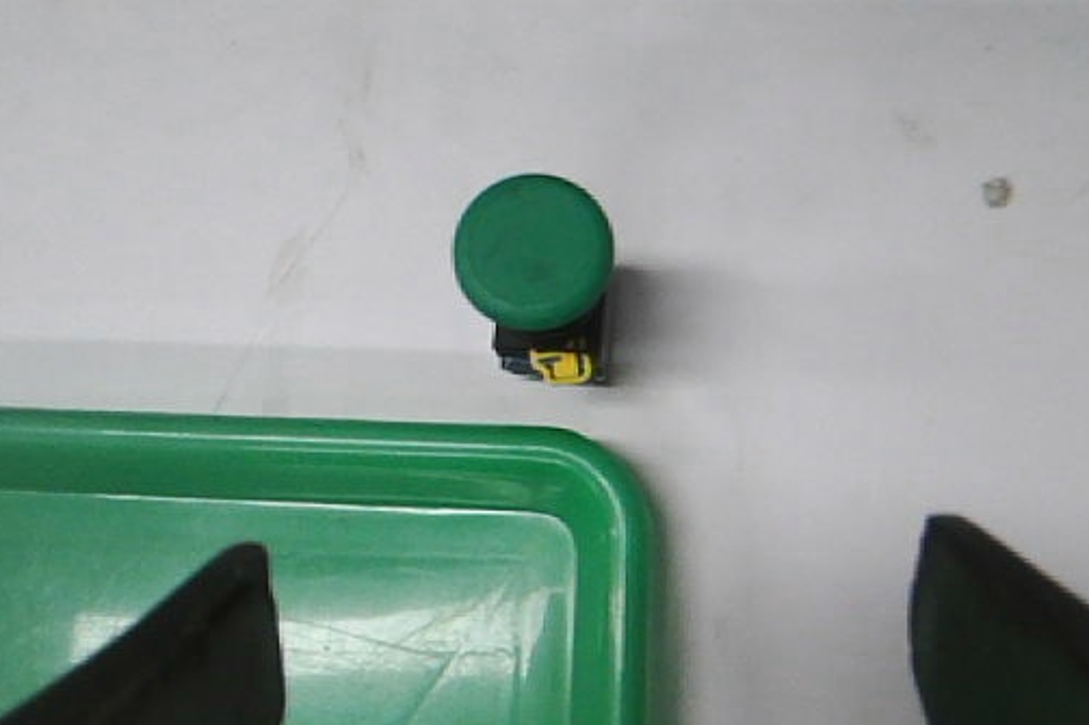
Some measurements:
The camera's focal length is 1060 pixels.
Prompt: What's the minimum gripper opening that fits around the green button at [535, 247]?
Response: 3.7 cm

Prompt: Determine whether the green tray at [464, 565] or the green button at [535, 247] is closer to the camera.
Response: the green button

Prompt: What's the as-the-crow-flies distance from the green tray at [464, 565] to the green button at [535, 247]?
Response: 10.7 cm

